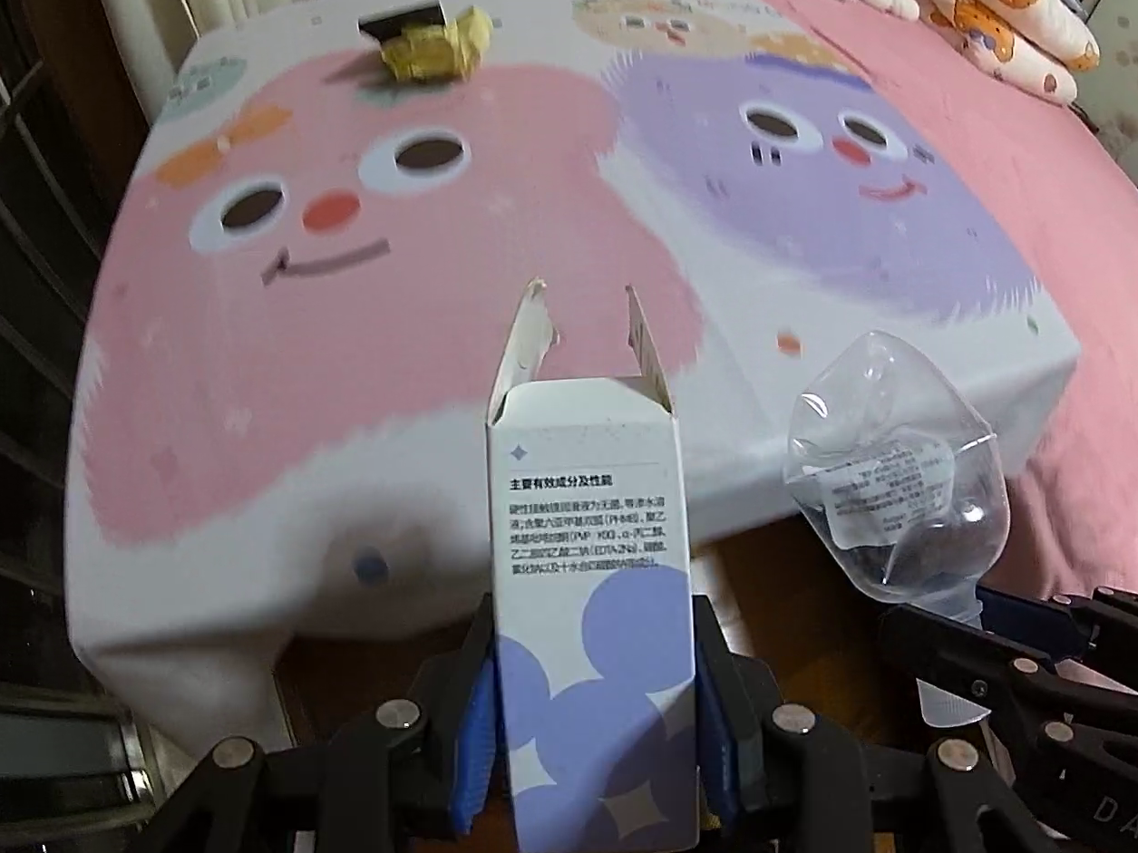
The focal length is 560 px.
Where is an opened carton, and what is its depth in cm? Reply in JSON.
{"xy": [590, 585], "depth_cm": 9.6}
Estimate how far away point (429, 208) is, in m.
0.267
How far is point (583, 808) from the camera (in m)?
0.088
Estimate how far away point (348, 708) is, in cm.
73.9
